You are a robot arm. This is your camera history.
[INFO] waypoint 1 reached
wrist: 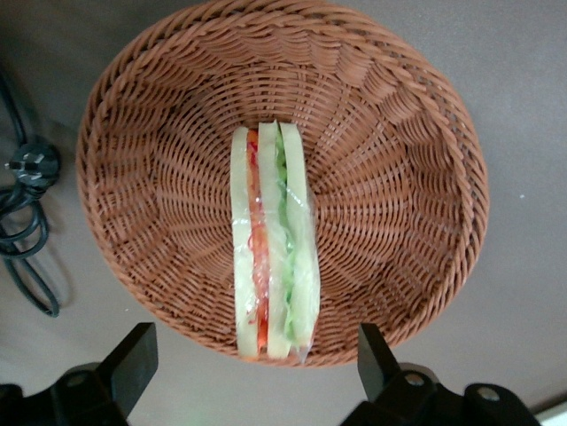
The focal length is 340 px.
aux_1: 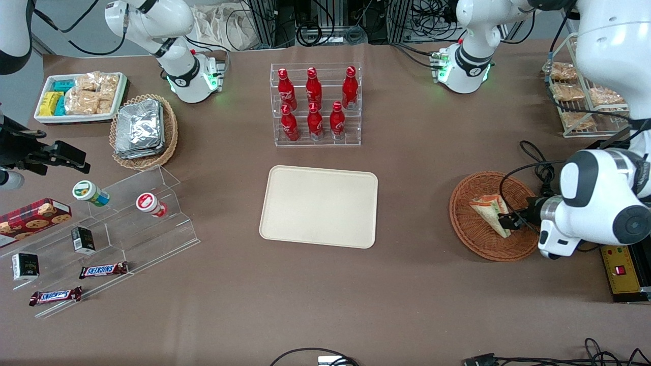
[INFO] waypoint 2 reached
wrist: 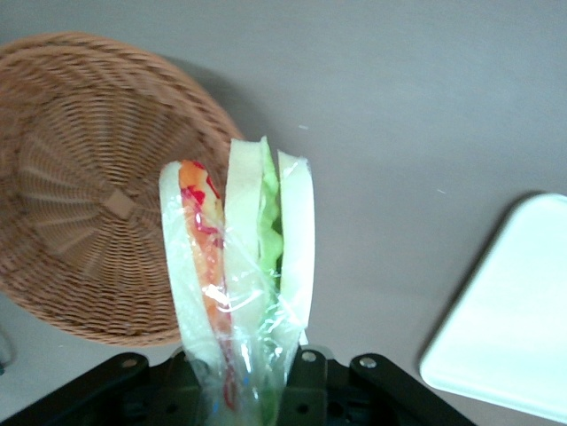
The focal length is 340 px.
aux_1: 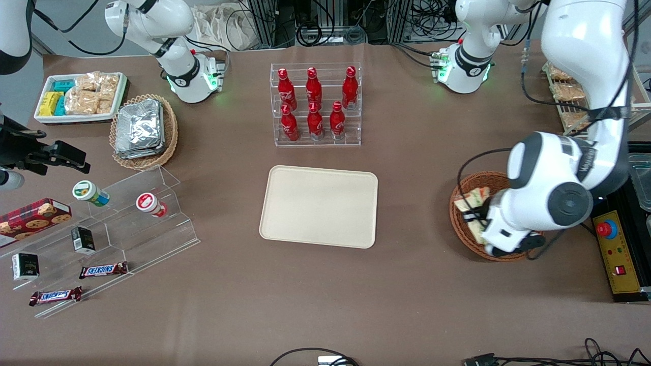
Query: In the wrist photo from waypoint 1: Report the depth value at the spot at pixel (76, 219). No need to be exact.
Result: 13 inches from the camera.
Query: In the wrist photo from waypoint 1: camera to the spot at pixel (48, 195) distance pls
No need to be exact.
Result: About 13 inches.
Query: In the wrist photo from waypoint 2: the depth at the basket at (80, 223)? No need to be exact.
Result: Around 14 inches.
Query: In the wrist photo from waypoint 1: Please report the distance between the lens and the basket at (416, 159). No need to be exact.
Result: The camera is 9 inches from the basket at (416, 159).
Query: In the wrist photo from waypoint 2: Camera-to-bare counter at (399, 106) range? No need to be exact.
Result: Close to 12 inches.
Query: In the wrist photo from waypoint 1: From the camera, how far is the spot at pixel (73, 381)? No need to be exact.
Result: Roughly 4 inches from the viewpoint.
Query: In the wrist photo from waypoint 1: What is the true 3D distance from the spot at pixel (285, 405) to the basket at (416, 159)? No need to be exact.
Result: Somewhere around 14 inches.
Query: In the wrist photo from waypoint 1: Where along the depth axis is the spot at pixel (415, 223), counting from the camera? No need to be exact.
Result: 10 inches, roughly.
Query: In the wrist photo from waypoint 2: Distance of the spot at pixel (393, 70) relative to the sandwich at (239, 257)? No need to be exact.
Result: Approximately 10 inches.
